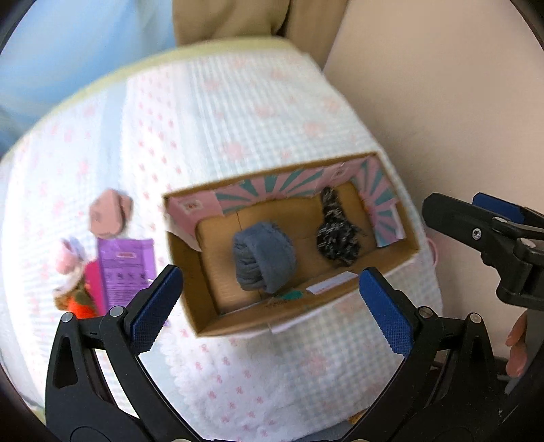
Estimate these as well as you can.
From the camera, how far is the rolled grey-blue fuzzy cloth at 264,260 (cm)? around 25.1 cm
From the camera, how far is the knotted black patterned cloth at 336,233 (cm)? around 29.4 cm
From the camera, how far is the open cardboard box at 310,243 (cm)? around 32.5 cm
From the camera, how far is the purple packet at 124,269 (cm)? around 25.9 cm
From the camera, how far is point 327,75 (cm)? around 64.1 cm
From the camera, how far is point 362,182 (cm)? around 33.7 cm
